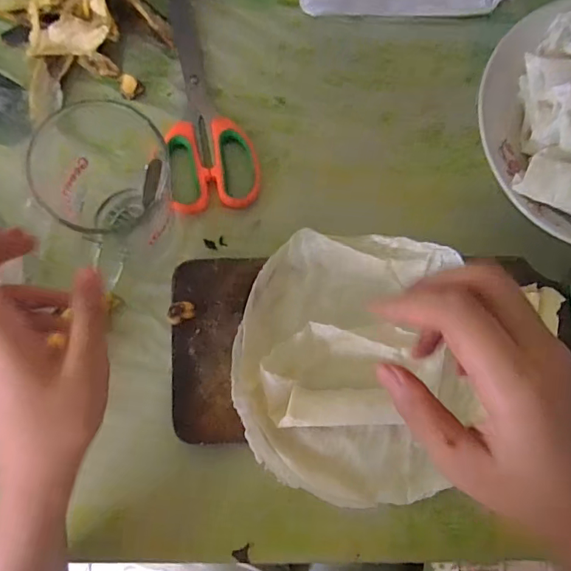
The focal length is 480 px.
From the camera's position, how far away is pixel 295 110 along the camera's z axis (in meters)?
0.424

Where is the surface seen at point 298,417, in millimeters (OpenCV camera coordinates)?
(10, 91, 310)

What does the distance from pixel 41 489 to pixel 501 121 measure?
408mm

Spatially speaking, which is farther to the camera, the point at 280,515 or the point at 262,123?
the point at 262,123

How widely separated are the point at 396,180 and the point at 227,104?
0.147m

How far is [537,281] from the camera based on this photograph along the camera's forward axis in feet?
1.204

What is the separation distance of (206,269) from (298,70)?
0.610ft

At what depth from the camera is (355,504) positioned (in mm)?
320

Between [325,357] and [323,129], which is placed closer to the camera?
[325,357]

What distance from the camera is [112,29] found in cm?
41.2

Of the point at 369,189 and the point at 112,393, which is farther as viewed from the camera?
the point at 369,189

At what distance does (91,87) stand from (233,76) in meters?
0.111

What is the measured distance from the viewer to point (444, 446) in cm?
19.6

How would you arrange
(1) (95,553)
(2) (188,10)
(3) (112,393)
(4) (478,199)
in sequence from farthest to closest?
(2) (188,10) → (4) (478,199) → (3) (112,393) → (1) (95,553)

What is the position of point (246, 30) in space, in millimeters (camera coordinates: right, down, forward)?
(-30, -197, 443)

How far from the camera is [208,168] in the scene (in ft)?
1.300

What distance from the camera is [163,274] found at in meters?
0.371

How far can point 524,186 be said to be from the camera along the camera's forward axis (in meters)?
0.365

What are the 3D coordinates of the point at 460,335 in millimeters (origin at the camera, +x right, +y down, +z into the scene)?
(70, 21, 187)

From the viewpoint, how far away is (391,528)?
315 millimetres

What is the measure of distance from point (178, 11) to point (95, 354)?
0.311 meters

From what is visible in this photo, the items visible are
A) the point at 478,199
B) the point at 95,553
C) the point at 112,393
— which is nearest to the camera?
the point at 95,553

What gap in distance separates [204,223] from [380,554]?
0.281m
